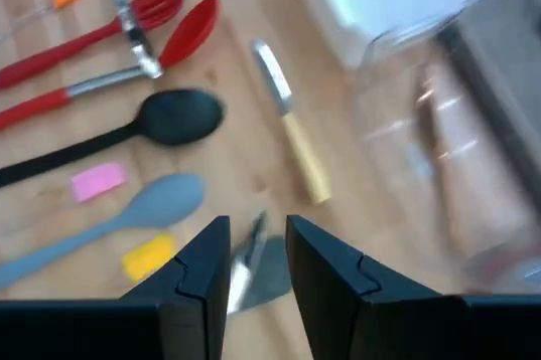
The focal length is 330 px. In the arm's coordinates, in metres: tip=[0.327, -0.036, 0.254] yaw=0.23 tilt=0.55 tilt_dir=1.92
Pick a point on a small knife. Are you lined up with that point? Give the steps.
Small knife: pixel (311, 168)
Spot straight below the gripper: (259, 238)
Gap right in the image ≈ 0.059 m
Gap up in the image ≈ 0.078 m
Image right, in the arm's axes = (cos(yaw), sin(yaw)) = (cos(0.23), sin(0.23)) = (0.974, 0.228)
Image up, in the arm's axes = (-sin(yaw), cos(yaw)) = (-0.228, 0.974)
Move = gap right · image right + gap up · image up = 0.059 · (0.974, 0.228) + 0.078 · (-0.228, 0.974) = (0.040, 0.089) m
Goal = tip + move = (0.327, -0.036) + (0.040, 0.089) = (0.367, 0.053) m
Distance to move = √(0.040² + 0.089²) = 0.098 m
Lined up (within 0.02 m)? 0.098 ≥ 0.02, so no
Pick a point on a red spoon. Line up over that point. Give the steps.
Red spoon: pixel (195, 27)
Spot straight below the gripper: (259, 238)
Gap right in the image ≈ -0.069 m
Gap up in the image ≈ 0.233 m
Image right, in the arm's axes = (cos(yaw), sin(yaw)) = (cos(0.23), sin(0.23)) = (0.974, 0.228)
Image up, in the arm's axes = (-sin(yaw), cos(yaw)) = (-0.228, 0.974)
Move = gap right · image right + gap up · image up = -0.069 · (0.974, 0.228) + 0.233 · (-0.228, 0.974) = (-0.120, 0.211) m
Goal = tip + move = (0.327, -0.036) + (-0.120, 0.211) = (0.207, 0.175) m
Distance to move = √((-0.120)² + 0.211²) = 0.243 m
Lined up already (within 0.02 m)? 0.243 ≥ 0.02, so no
